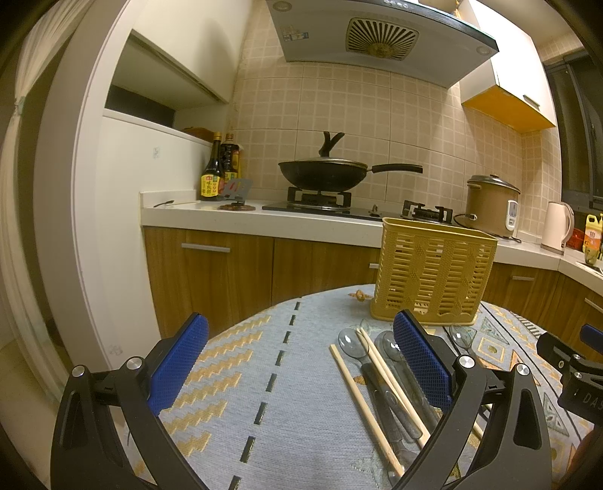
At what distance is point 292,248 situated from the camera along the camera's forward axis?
533 millimetres

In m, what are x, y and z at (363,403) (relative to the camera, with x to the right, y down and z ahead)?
(0.057, 0.141, 0.174)

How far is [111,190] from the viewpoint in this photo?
402mm

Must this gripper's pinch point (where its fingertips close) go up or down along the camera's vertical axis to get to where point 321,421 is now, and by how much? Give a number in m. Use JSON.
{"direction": "down", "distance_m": 0.112}

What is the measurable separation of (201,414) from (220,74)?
3.836 feet

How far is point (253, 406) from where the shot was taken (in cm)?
17.1

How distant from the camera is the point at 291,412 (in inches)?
6.60

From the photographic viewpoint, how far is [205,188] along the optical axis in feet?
2.58

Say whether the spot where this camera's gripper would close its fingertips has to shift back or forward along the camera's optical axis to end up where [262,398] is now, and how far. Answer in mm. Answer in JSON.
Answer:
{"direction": "forward", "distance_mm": 50}

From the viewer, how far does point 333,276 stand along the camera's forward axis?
54.2 centimetres

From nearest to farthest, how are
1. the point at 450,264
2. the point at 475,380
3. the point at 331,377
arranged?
the point at 475,380 < the point at 331,377 < the point at 450,264

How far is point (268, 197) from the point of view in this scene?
1.08 m

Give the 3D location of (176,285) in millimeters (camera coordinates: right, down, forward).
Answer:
(-356, 101, 589)

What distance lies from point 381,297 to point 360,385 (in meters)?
0.15

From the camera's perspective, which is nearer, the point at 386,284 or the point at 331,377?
the point at 331,377

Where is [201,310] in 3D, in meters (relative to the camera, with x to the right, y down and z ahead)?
(-0.284, 0.169, 0.602)

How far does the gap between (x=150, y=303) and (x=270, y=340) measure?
0.55m

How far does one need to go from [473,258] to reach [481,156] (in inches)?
44.12

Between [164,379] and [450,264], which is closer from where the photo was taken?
[164,379]

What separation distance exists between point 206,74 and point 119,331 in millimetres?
961

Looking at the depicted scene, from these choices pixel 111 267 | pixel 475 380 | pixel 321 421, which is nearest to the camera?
pixel 475 380

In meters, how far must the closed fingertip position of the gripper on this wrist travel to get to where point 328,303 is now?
0.25

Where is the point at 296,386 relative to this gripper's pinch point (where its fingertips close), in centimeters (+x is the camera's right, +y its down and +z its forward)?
(-0.4, 9.8, 6.9)

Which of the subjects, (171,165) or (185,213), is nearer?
(185,213)

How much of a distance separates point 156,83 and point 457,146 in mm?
1436

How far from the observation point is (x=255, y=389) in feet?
0.63

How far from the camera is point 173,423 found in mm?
134
